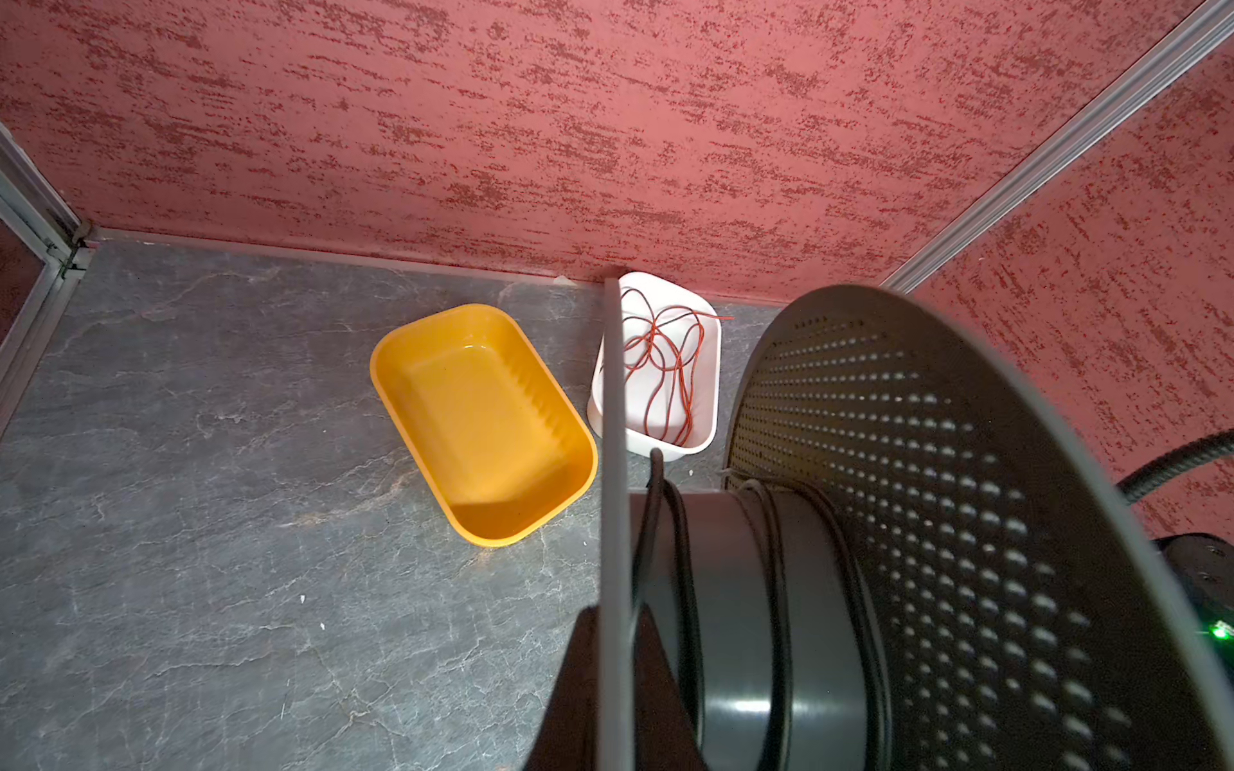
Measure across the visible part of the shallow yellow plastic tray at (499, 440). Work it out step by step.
True size: about 17.0 cm
Edges: (414, 459), (554, 378)
Apparent size = sqrt((554 - 414)^2 + (459 - 378)^2) = 162 px
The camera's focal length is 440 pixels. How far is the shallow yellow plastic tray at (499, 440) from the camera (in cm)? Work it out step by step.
Distance from the camera = focal length * true size / apparent size = 440 * 17.0 / 162 = 46.2 cm
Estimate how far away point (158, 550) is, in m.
0.37
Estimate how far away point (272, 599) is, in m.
0.38
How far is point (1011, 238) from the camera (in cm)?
67.8
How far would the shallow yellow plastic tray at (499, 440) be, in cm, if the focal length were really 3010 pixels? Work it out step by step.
Distance from the camera = focal length * true size / apparent size = 3010 * 17.0 / 162 = 315.9 cm
